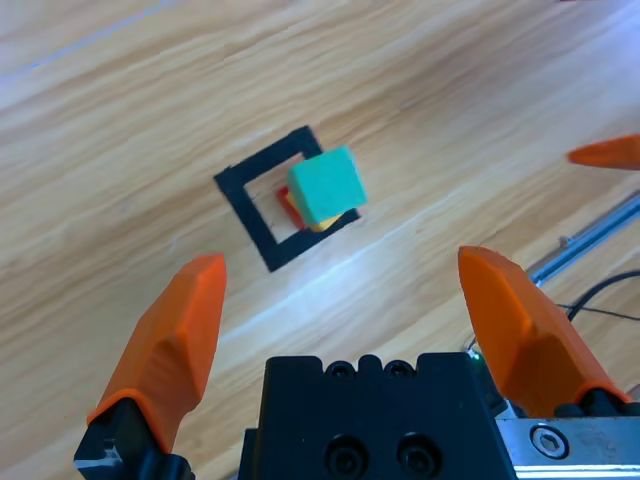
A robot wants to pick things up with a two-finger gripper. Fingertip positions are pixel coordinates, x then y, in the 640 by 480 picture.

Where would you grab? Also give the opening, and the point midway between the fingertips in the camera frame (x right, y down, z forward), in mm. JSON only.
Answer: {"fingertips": [[311, 243], [330, 138]], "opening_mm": 77, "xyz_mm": [2, -38, 284]}

